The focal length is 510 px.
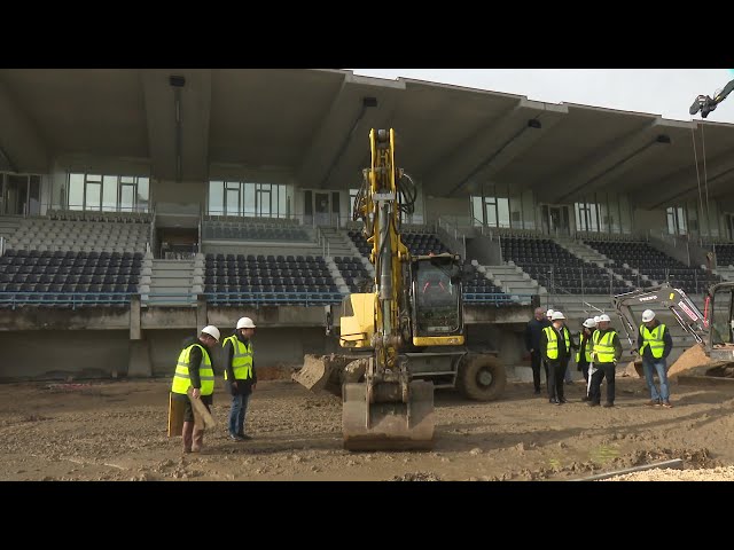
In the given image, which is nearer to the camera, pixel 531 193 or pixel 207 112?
pixel 207 112

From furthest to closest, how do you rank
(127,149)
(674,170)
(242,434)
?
(674,170) > (127,149) > (242,434)

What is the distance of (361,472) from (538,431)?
128 inches

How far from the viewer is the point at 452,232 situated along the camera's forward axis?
85.8 feet

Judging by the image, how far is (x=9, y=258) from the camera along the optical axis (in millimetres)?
17750

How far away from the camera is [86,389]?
12.7m

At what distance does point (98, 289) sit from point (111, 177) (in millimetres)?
9502

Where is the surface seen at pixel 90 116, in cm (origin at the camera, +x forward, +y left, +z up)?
(1998, 1095, 628)

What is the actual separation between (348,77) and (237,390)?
47.0 feet

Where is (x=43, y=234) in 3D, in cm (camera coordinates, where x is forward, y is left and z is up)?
(2044, 1310, 165)

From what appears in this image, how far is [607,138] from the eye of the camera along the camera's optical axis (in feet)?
78.5

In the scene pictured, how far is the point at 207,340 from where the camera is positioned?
6.41m

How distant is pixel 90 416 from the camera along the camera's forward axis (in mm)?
8945

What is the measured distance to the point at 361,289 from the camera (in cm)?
1099

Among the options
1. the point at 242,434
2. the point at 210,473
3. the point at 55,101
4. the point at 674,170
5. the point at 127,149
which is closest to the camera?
the point at 210,473

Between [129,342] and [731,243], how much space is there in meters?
34.5

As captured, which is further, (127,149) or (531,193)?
(531,193)

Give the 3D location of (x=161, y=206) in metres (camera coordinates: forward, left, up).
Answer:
(23.53, 9.58, 3.18)

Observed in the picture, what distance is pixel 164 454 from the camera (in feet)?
20.1

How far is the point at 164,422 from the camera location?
832 cm

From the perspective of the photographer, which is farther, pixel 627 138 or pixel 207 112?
pixel 627 138

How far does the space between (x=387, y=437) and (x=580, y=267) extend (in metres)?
21.4

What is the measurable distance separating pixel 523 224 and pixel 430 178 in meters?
6.54
